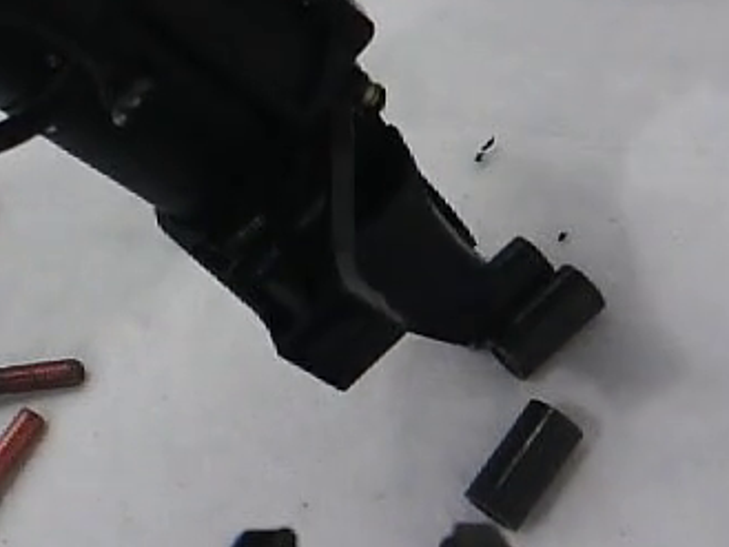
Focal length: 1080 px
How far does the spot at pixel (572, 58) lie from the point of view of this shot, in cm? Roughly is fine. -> 37 centimetres
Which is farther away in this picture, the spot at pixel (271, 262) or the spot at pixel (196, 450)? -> The spot at pixel (196, 450)
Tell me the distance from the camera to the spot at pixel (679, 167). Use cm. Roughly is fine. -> 34 centimetres
